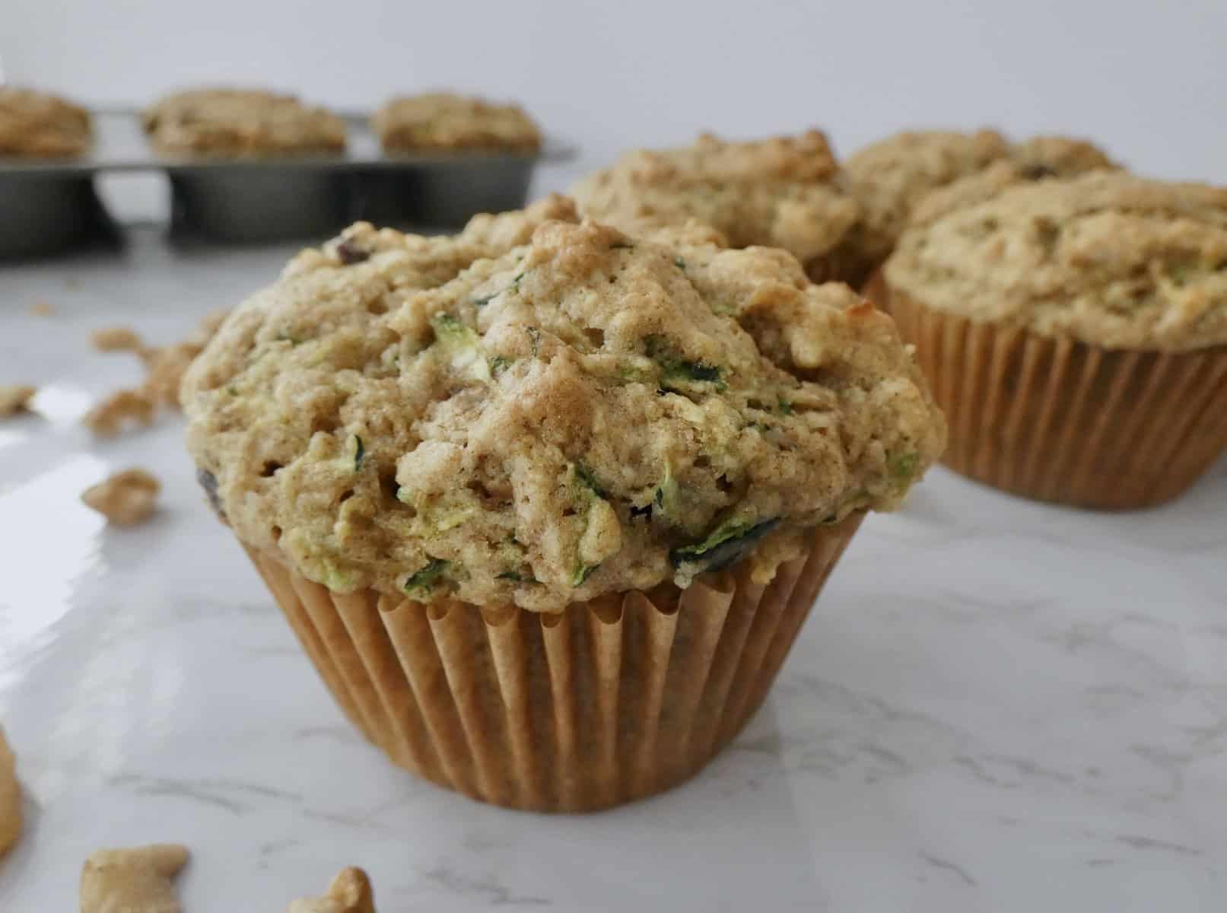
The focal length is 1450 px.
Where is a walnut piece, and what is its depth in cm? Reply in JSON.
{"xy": [124, 497], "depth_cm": 21.5}
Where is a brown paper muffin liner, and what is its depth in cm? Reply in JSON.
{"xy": [556, 676], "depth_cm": 15.1}
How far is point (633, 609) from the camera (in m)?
0.15
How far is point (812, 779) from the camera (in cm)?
17.1
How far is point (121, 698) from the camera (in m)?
0.18
